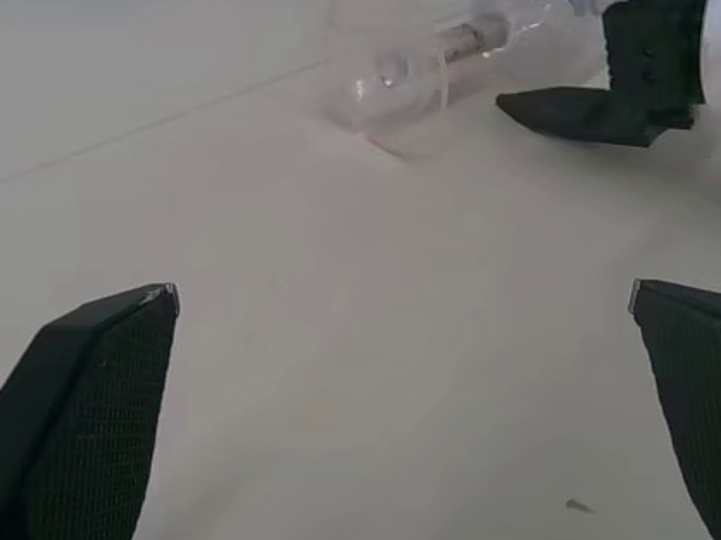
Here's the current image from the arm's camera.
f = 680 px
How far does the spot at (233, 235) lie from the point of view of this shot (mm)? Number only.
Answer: 238
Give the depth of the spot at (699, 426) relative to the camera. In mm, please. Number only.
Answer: 85
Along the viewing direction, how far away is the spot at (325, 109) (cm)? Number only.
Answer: 30.9
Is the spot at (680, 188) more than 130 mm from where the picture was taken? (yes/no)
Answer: yes
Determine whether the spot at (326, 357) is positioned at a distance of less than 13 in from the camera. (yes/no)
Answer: yes
